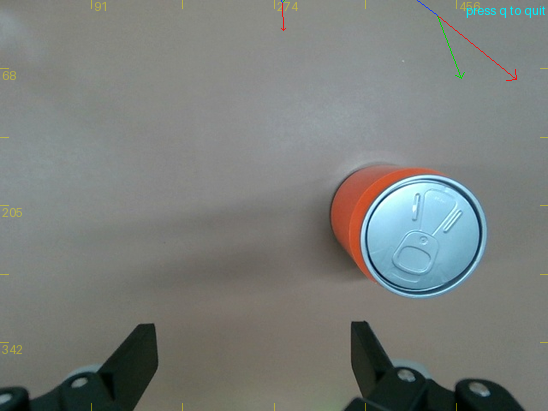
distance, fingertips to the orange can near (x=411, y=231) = 32.9 centimetres.
